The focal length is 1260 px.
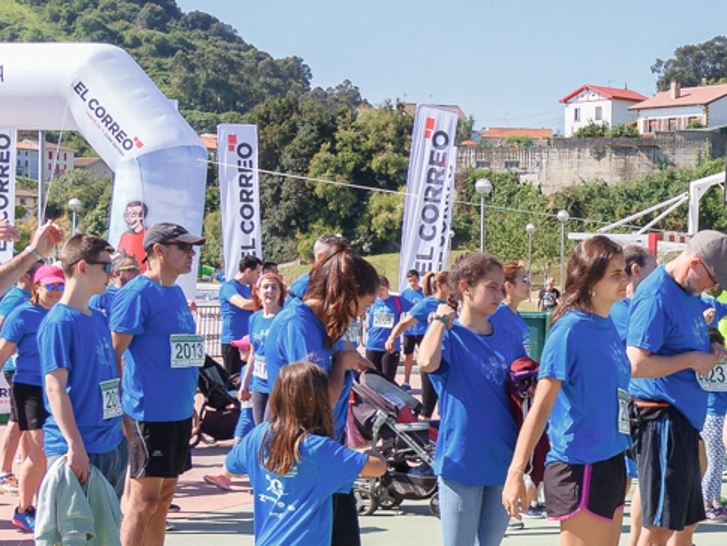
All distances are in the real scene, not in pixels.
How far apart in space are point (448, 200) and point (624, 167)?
2160 inches

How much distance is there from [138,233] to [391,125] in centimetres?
5234

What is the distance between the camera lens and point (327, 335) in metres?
5.00

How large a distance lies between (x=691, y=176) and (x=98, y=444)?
60.9m

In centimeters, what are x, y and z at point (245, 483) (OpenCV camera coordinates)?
(-102, 183, 1113)

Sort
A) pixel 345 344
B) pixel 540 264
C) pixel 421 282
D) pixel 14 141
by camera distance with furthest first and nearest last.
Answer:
pixel 540 264 → pixel 14 141 → pixel 421 282 → pixel 345 344

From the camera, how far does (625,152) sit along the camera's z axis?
6967 cm

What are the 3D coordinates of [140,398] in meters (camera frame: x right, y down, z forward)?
(-1.13, 0.63, 6.54)

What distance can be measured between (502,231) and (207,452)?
164 ft

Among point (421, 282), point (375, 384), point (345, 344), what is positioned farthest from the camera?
point (421, 282)

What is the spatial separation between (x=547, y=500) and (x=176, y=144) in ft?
37.3

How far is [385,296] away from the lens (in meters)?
13.2

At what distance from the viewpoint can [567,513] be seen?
15.9 ft

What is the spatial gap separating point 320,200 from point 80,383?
5826 centimetres

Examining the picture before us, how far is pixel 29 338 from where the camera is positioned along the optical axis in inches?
334

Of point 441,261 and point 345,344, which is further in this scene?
point 441,261

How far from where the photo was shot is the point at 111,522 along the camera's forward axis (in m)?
5.92

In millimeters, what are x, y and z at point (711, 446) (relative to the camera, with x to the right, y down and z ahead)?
(2631, 1309, 9409)

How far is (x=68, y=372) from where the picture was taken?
601cm

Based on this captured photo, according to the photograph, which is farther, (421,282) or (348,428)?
(421,282)

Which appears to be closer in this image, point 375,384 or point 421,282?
point 375,384

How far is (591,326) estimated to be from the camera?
197 inches

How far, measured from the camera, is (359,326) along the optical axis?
13946 millimetres
